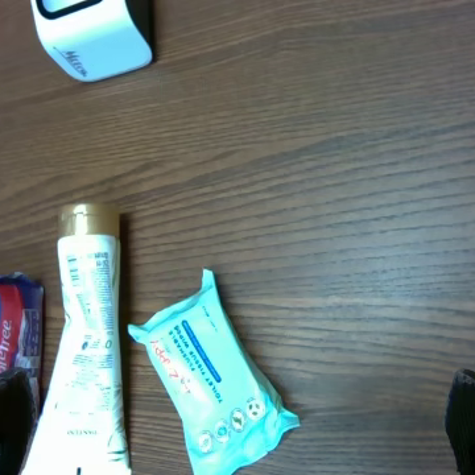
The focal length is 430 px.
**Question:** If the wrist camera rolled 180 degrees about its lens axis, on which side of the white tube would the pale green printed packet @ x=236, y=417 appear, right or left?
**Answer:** Left

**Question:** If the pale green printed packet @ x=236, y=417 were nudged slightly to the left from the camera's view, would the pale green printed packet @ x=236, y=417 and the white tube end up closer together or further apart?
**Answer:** Closer together

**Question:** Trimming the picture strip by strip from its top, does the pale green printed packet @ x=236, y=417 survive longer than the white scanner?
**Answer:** Yes

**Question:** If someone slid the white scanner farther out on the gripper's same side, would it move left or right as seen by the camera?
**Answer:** Left

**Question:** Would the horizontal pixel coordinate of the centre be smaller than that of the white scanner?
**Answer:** No

